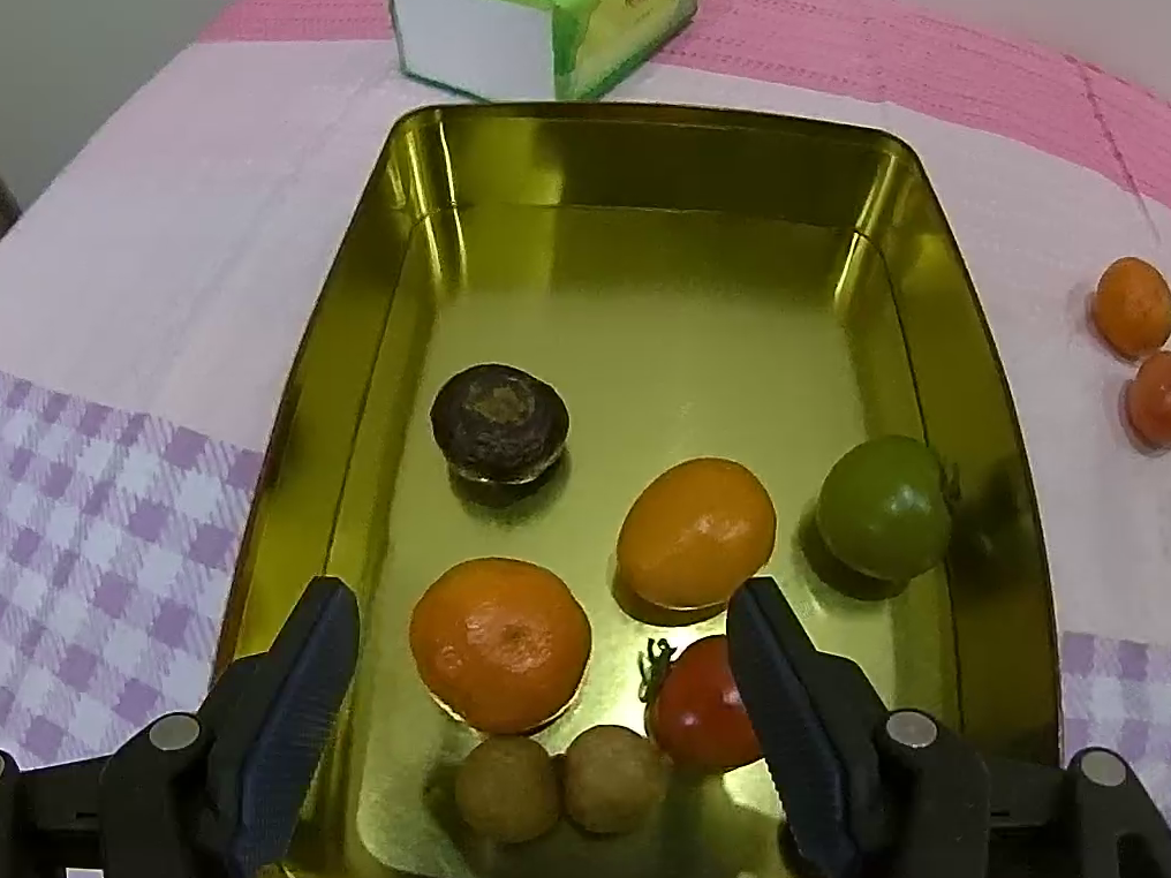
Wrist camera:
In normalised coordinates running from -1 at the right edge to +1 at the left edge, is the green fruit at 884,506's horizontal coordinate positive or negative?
Negative
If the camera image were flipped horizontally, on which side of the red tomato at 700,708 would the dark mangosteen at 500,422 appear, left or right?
Right
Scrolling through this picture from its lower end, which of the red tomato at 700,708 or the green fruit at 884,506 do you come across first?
The red tomato
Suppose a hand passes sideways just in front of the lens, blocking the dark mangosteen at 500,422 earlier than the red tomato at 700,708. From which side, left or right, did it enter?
Left
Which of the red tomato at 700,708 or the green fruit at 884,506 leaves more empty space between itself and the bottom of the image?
The green fruit
